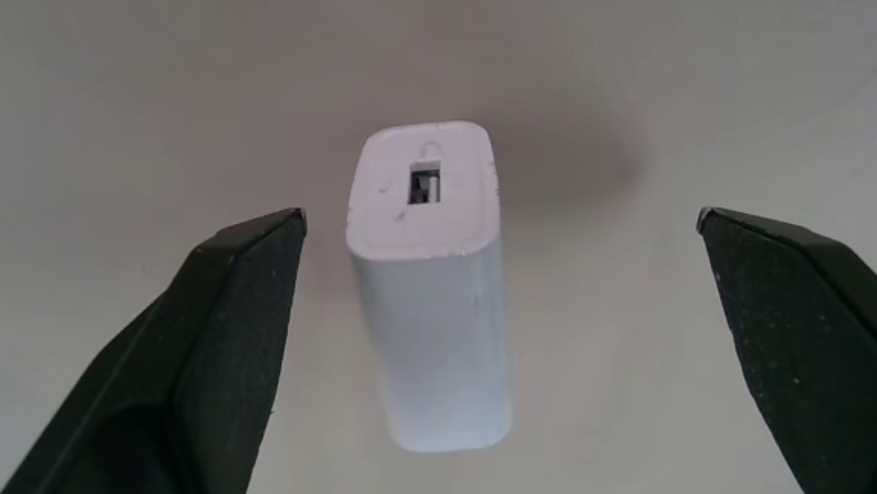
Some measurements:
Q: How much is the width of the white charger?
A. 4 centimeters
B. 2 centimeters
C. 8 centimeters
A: B.
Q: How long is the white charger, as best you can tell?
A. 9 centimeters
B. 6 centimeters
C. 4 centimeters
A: B.
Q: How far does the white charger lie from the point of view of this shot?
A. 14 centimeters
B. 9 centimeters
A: B.
